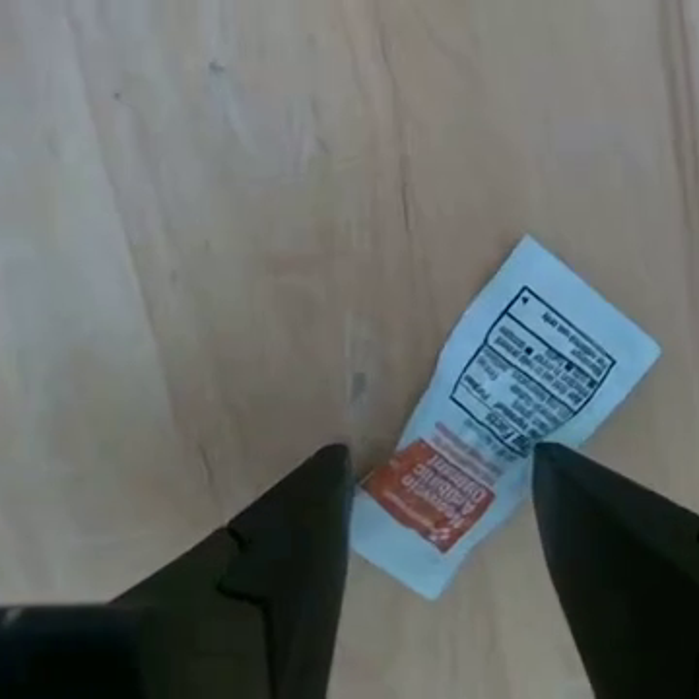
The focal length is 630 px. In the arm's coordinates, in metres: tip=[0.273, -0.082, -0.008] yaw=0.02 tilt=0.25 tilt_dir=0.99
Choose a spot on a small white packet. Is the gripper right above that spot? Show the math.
Small white packet: pixel (548, 358)
Going straight down, the gripper lands at: (436, 465)
Error right in the image ≈ 0.018 m
Error up in the image ≈ 0.020 m
Image right, in the arm's axes = (cos(yaw), sin(yaw)) = (cos(0.02), sin(0.02)) = (1.000, 0.020)
Image up, in the arm's axes = (-sin(yaw), cos(yaw)) = (-0.020, 1.000)
Move = error right · image right + error up · image up = 0.018 · (1.000, 0.020) + 0.020 · (-0.020, 1.000) = (0.018, 0.020) m
New position = tip + move = (0.273, -0.082) + (0.018, 0.020) = (0.291, -0.062) m
Length of the move = √(0.018² + 0.020²) = 0.027 m
Lined up (within 0.02 m)? 0.027 ≥ 0.02, so no
